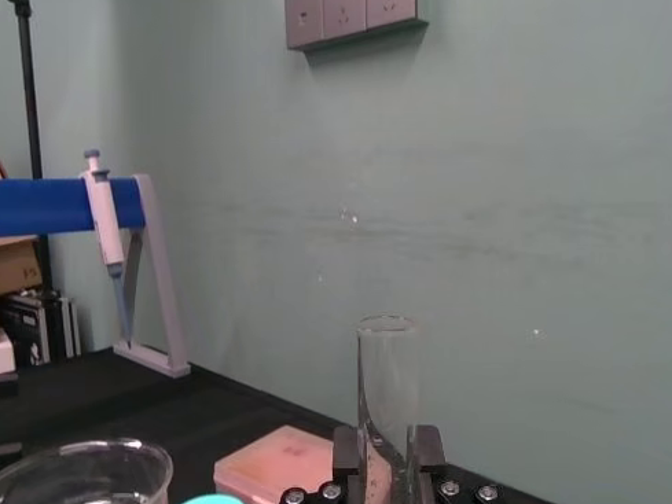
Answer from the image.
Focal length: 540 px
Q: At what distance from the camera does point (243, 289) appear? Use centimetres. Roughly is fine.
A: Approximately 116 cm.
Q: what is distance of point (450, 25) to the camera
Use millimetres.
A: Approximately 765 mm.
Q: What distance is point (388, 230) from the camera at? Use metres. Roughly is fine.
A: Approximately 0.89 m.
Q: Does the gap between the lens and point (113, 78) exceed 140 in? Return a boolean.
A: False
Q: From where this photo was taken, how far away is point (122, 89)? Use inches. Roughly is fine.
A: Approximately 55 in.
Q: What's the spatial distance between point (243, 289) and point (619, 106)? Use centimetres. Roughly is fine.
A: Approximately 79 cm.
